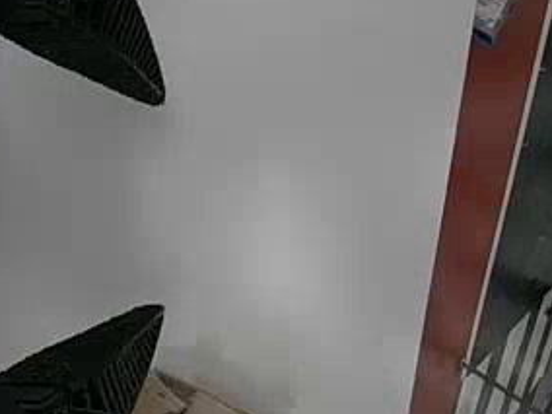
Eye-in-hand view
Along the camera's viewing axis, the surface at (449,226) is 236.7 cm out.
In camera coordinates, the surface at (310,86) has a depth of 31.1 cm.
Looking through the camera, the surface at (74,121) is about 22.6 cm away.
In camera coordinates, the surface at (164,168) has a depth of 26.4 cm.
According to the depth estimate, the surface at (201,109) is 26.5 cm from the camera.
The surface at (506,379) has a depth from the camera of 452.3 cm.
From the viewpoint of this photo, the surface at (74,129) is 22.7 cm away.
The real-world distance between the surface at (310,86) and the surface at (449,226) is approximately 229.3 cm.
